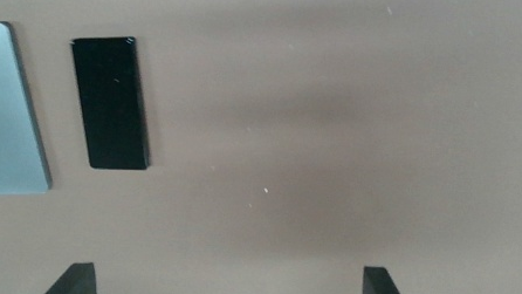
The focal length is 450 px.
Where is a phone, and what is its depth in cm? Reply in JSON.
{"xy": [105, 62], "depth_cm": 50.4}
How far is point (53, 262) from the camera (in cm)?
60.9
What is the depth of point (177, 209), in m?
0.568
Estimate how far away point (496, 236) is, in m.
0.552
